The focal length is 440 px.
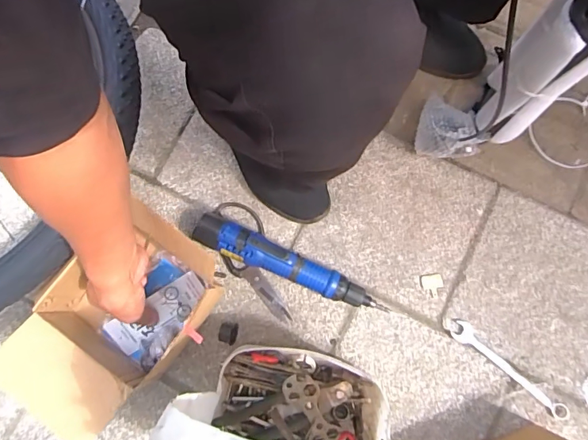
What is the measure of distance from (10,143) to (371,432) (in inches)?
21.97

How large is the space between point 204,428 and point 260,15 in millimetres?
323

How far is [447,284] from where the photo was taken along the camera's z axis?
0.678 m

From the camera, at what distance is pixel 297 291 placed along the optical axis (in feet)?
2.246

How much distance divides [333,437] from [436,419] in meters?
0.154

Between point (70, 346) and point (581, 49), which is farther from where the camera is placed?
point (70, 346)

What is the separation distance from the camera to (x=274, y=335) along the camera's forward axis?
2.184 ft

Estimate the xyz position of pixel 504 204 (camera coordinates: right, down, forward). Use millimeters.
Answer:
(331, -24, 699)

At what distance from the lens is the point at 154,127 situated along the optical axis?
75.0 centimetres

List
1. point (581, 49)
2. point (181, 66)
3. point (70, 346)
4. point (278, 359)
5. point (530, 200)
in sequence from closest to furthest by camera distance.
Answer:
point (581, 49) < point (70, 346) < point (278, 359) < point (530, 200) < point (181, 66)

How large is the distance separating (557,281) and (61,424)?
2.312ft

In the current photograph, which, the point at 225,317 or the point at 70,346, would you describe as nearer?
the point at 70,346

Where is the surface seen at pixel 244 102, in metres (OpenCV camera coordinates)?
(-0.030, -0.070, 0.262)

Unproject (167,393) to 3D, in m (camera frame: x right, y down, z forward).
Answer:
(-0.187, 0.256, 0.660)

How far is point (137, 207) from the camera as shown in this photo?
1.739ft

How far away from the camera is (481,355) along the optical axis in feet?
2.144

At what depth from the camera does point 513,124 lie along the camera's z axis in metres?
0.578

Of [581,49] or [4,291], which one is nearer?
[581,49]

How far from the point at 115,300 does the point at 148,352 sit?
0.427 ft

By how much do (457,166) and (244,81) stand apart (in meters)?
0.541

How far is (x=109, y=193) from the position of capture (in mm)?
399

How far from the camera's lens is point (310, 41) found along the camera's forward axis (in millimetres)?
233

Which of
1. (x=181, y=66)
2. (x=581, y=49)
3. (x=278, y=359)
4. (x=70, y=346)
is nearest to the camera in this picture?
(x=581, y=49)
